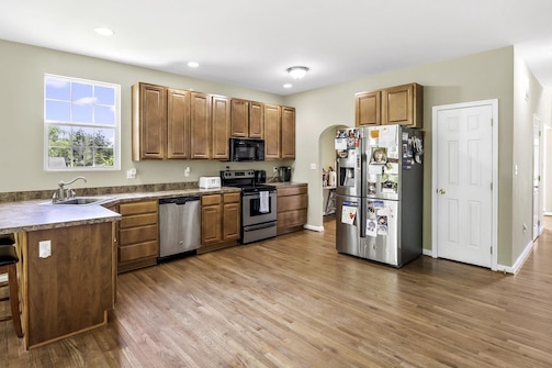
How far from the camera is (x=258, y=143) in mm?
5707

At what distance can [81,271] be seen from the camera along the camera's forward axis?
7.83 feet

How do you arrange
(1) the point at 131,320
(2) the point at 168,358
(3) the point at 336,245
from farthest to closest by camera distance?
(3) the point at 336,245
(1) the point at 131,320
(2) the point at 168,358

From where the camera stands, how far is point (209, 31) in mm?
3203

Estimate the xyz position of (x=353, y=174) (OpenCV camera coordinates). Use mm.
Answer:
(1088, -152, 4499)

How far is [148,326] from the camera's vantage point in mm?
2562

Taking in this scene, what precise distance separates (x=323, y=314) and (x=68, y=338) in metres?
2.09

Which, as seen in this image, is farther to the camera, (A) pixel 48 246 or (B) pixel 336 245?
(B) pixel 336 245

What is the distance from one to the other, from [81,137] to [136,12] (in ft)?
6.60

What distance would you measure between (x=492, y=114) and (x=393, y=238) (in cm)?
197

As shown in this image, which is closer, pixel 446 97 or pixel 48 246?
pixel 48 246

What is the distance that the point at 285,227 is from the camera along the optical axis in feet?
19.2

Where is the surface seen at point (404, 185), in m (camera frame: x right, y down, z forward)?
(1.67, 0.00, 4.22)

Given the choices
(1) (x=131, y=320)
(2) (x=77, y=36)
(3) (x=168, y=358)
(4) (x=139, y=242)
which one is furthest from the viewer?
(4) (x=139, y=242)

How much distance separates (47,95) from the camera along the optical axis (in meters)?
3.58

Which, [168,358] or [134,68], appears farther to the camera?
[134,68]

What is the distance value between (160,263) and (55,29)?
3030 mm

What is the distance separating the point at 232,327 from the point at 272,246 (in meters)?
2.49

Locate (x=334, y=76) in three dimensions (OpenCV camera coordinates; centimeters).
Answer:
(94, -179, 512)

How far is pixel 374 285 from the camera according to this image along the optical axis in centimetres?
360

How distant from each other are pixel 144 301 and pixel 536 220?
627 centimetres

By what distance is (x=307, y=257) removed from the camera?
451 centimetres

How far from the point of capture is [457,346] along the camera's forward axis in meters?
2.47
